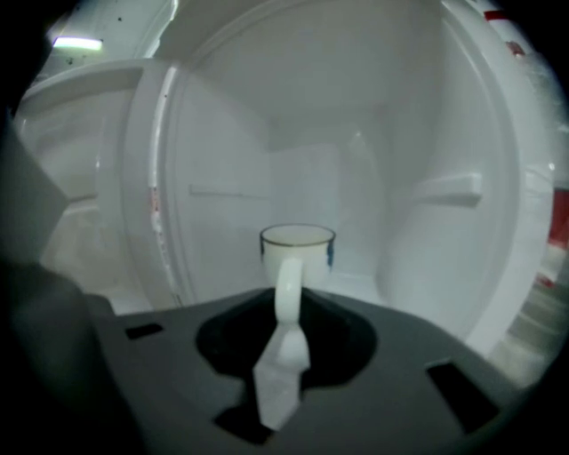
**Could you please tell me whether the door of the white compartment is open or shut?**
Open

**Need depth of the point at (x=384, y=153) from the camera. In centimeters, please.**
14.4 cm

**So is the white cabinet seen at (x=222, y=160) further from the camera than 10 cm, would you say? Reply YES or NO.**
YES

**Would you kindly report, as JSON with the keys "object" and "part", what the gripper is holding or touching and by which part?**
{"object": "cup", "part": "handle"}

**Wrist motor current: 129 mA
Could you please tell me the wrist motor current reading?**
The wrist motor current is 129 mA.

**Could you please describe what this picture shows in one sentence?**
A dark gripper holds a white cup with a dark rim by its handle in front of an open, empty white compartment that looks like the inside of a small fridge.

